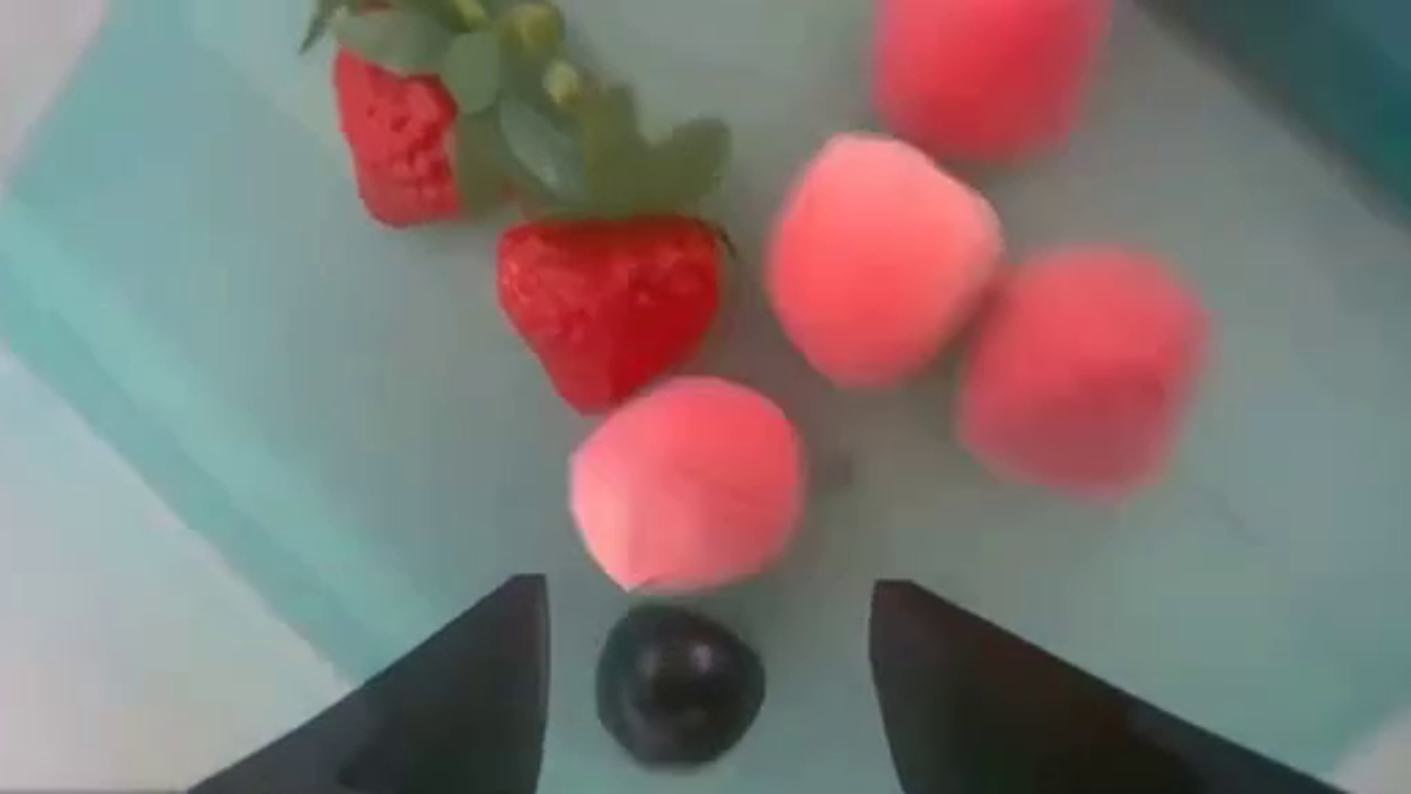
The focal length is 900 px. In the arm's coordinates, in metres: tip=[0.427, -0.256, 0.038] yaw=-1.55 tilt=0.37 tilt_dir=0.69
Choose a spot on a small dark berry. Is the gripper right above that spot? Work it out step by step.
Small dark berry: pixel (679, 685)
Going straight down, the gripper lands at: (755, 591)
Gap right in the image ~ -0.009 m
Gap up in the image ~ -0.012 m
Image right, in the arm's axes = (cos(yaw), sin(yaw)) = (cos(-1.55), sin(-1.55)) = (0.021, -1.000)
Image up, in the arm's axes = (-sin(yaw), cos(yaw)) = (1.000, 0.021)
Move = gap right * image right + gap up * image up = -0.009 * (0.021, -1.000) + (-0.012) * (1.000, 0.021) = (-0.012, 0.009) m
New position = tip + move = (0.427, -0.256) + (-0.012, 0.009) = (0.415, -0.247) m
Length of the move = sqrt((-0.012)**2 + 0.009**2) = 0.015 m
Lined up (within 0.02 m)? 0.015 < 0.02, so yes
